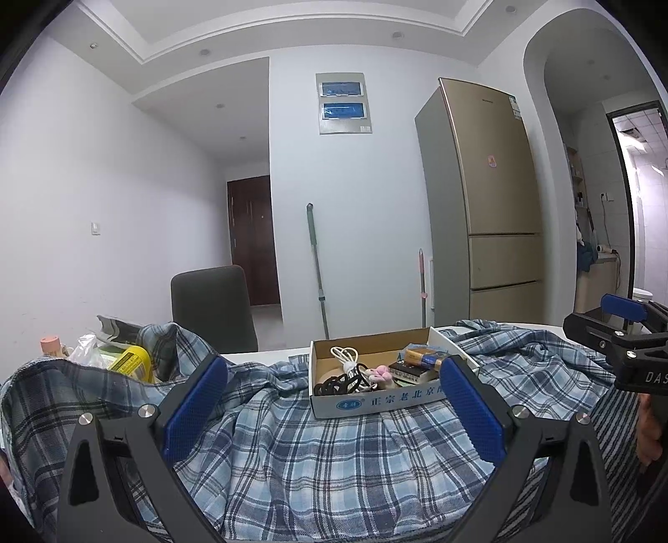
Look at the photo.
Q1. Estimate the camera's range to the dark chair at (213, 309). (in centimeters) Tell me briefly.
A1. Depth: 103.1 cm.

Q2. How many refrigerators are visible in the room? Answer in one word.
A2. One

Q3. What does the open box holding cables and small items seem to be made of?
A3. cardboard

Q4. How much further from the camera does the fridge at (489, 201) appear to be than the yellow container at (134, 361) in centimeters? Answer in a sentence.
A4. I'd say 75.6 cm.

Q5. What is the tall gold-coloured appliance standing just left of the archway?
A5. a refrigerator

